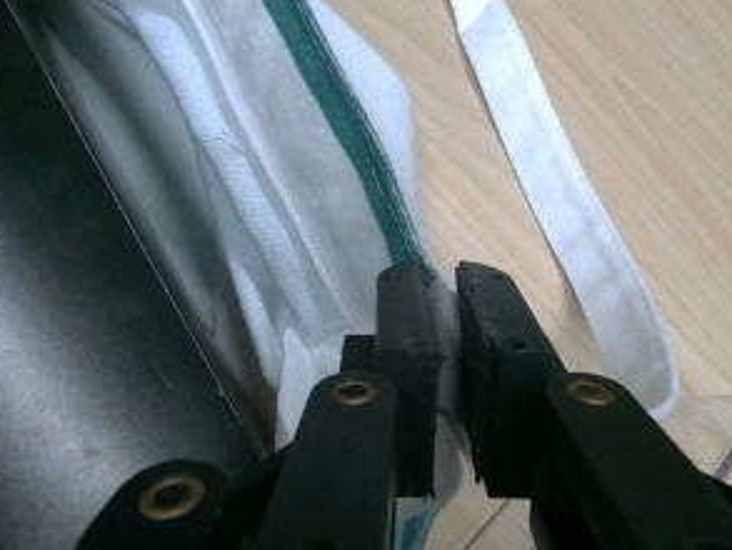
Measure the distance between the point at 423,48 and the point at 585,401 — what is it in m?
0.189

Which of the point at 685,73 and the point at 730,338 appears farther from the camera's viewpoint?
the point at 685,73

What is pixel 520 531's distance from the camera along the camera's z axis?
0.175 metres

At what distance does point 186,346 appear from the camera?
0.374 ft

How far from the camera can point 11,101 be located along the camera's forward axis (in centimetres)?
12.1

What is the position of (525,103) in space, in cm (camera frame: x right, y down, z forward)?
(6.7, -7.2, 22.4)

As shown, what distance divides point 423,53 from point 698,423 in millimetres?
181

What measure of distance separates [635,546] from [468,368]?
4.4 cm

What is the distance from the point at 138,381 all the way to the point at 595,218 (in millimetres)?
178

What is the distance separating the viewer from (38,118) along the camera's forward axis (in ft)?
0.397

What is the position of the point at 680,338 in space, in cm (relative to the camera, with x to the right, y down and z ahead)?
(12.5, 2.5, 20.9)

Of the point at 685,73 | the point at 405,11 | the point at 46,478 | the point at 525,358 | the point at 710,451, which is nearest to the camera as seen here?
the point at 525,358

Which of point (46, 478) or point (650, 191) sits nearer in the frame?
point (46, 478)

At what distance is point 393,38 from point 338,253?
135 millimetres

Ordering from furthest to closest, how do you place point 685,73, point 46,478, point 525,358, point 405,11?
point 685,73
point 405,11
point 46,478
point 525,358

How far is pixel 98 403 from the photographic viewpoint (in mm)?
109

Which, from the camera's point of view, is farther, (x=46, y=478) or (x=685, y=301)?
(x=685, y=301)

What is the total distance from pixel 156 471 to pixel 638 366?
7.43 inches

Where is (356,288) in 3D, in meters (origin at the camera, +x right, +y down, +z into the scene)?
(-0.002, 0.003, 0.124)

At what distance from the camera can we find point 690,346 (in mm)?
209

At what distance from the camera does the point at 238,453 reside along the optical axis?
111 mm

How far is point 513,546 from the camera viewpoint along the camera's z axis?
174 millimetres

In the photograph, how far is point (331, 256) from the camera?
0.406ft
